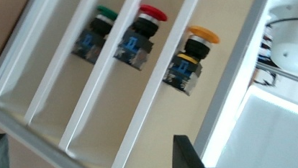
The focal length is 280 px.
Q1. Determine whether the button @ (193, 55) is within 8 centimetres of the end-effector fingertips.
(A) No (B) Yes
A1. A

